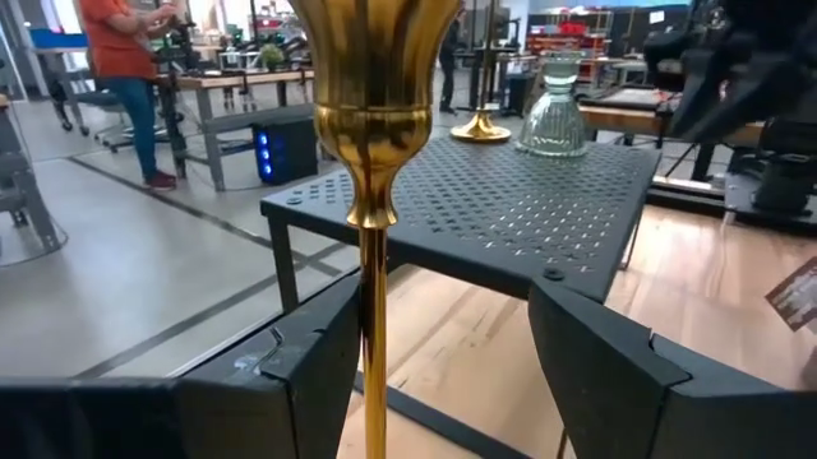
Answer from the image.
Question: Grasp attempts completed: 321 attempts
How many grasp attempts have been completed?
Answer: 321 attempts

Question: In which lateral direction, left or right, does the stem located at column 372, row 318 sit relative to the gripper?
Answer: Left, I think.

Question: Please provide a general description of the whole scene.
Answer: A shiny gold object with a cup-shaped top and a slender shaft stands between two dark gripper fingers in the foreground. Behind it, a dark metal stand on a wooden surface holds a glass vessel and another gold piece. The background shows a large workshop-like room with workbenches, equipment and a person in an orange top.

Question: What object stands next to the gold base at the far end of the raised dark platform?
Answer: A clear, ribbed glass vessel.

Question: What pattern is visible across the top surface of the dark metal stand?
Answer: The top surface is perforated with a regular pattern of small holes.

